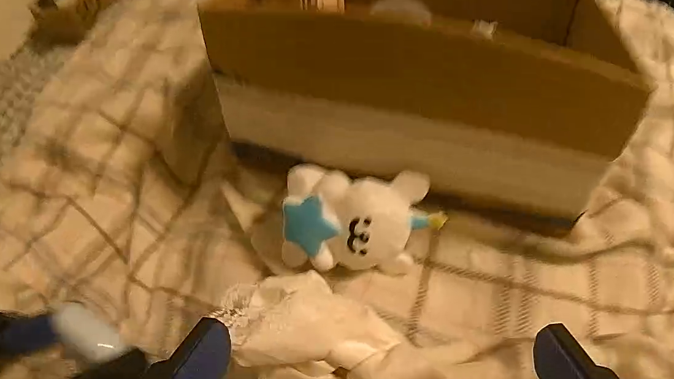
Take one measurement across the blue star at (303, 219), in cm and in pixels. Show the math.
Real size ~ 2.4 cm
Edges: (293, 203), (320, 247)
Size in the image = sqrt((320 - 293)**2 + (247 - 203)**2) = 52 px
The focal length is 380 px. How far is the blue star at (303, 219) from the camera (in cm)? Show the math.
Depth = focal length * real size / size in the image = 380 * 2.4 / 52 = 17.5 cm
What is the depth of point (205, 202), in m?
0.243
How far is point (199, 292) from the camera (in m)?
0.201
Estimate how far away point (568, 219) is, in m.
0.195
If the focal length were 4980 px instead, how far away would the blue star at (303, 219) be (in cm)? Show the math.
Depth = focal length * real size / size in the image = 4980 * 2.4 / 52 = 229.8 cm
